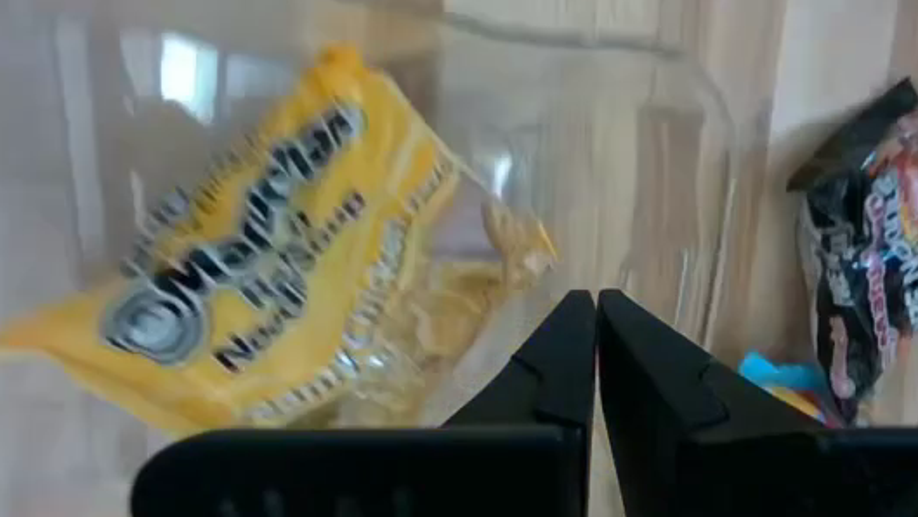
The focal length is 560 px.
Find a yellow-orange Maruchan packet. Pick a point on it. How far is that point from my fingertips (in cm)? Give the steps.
Where the fingertips would meet: at (593, 317), depth ≈ 11.0 cm
Yellow-orange Maruchan packet: at (306, 292), depth ≈ 15.6 cm
Forward = object depth - fingertip depth = 15.6 - 11.0 = 4.6 cm
Right of the fingertips ≈ -7.6 cm
Down from the fingertips ≈ 0.1 cm
Straight-line distance = sqrt(forward^2 + right^2 + down^2) = sqrt(4.6^2 + (-7.6)^2 + 0.1^2) = 8.9 cm
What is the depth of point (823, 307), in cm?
28.1
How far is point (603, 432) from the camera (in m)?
0.264
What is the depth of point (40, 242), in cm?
16.9
